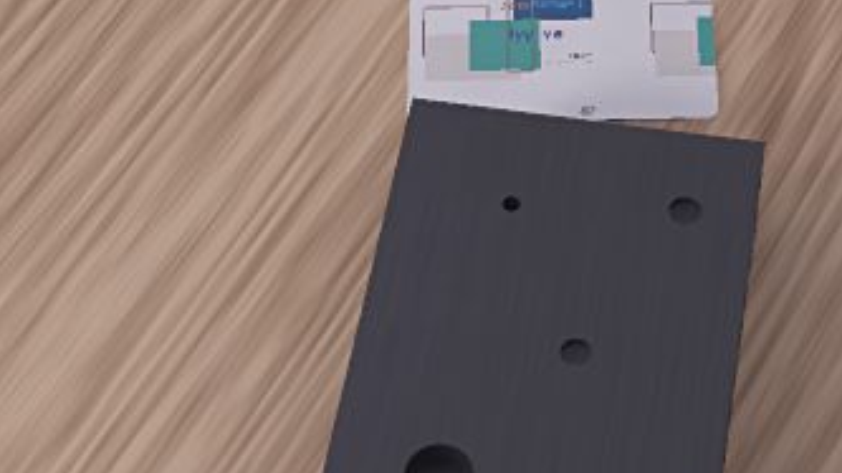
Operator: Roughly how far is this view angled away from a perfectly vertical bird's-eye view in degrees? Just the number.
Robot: 32
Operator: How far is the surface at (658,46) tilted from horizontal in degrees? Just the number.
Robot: 0
